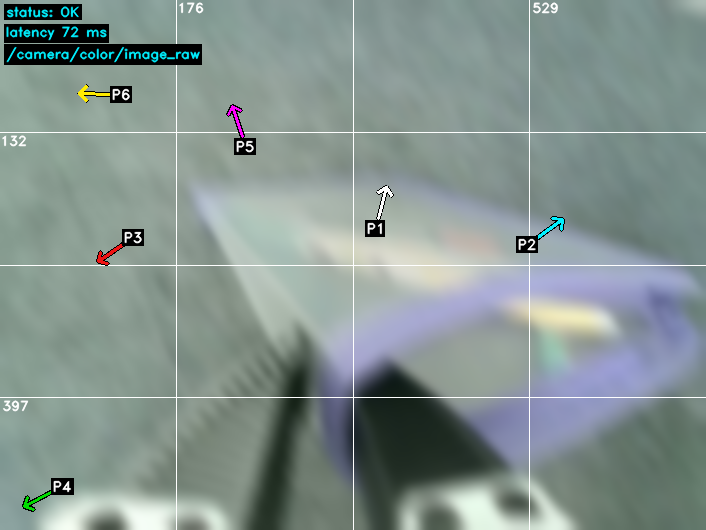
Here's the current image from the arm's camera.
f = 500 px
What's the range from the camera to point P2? It's about 0.366 metres away.
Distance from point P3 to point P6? Looks like 0.101 metres.
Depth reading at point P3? Somewhere near 0.268 metres.
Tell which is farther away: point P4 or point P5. It's point P5.
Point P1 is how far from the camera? I'd estimate 0.322 metres.
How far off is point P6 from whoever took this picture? It's about 0.288 metres away.
